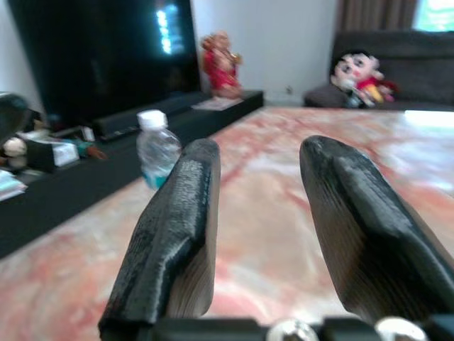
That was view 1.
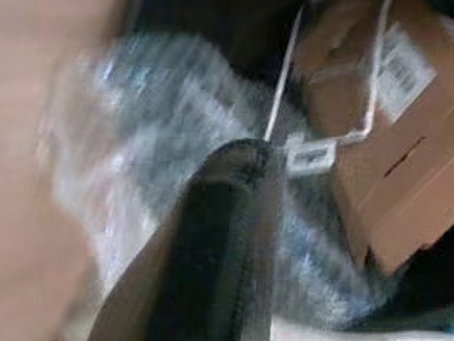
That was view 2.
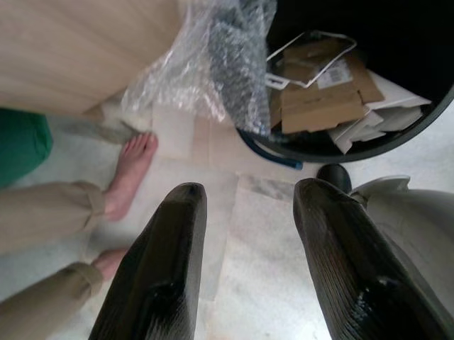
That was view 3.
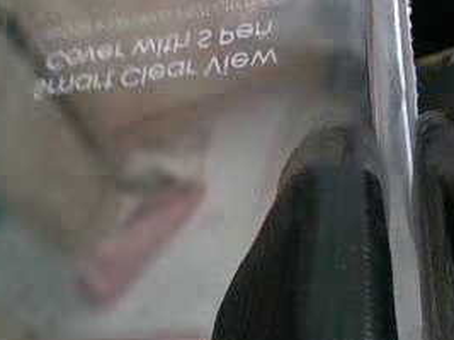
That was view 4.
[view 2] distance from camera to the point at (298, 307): 38 cm
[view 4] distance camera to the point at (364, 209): 7 cm
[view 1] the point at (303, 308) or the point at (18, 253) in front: the point at (303, 308)
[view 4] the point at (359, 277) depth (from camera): 6 cm
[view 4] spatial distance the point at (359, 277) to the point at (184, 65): 7 cm
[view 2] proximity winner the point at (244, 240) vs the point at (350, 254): the point at (244, 240)
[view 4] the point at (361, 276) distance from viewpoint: 6 cm
